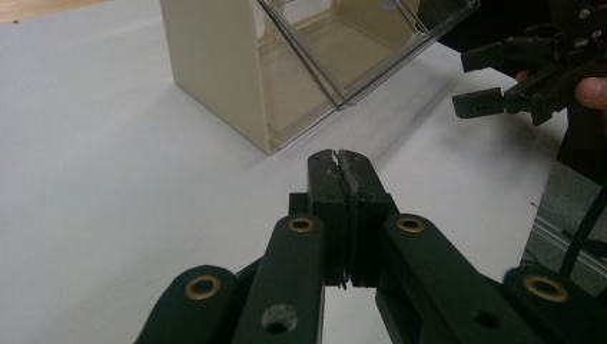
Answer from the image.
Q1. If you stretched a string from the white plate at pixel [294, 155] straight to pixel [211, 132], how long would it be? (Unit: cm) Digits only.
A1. Not in the image

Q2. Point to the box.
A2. [215, 65]

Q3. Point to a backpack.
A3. Not in the image

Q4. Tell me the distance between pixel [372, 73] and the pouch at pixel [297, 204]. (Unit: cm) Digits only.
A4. Not in the image

